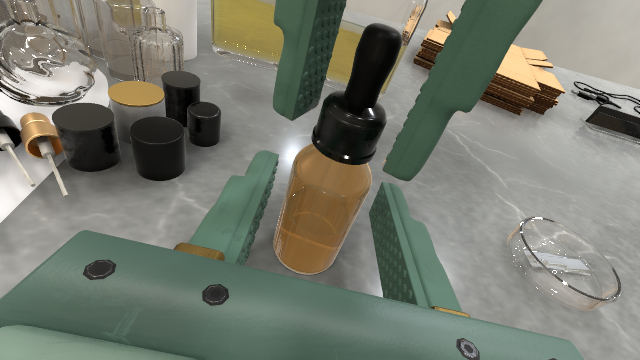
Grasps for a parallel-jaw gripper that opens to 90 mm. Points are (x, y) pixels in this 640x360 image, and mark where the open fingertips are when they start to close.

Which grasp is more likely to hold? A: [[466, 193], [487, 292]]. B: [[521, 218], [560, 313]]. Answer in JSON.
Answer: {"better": "B", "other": "misses"}

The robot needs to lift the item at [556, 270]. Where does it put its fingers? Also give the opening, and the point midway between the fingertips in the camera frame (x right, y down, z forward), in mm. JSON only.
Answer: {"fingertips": [[499, 219], [620, 326]], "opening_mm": 84, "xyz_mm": [152, 56, 199]}

